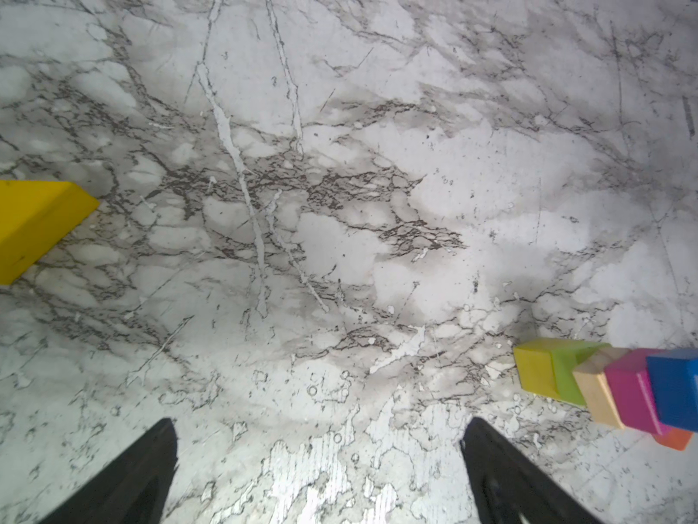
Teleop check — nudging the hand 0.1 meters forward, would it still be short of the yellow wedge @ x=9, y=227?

No.

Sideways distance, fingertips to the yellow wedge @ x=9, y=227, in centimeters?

left by 13.5

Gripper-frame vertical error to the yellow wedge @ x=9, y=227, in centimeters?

up by 4.5

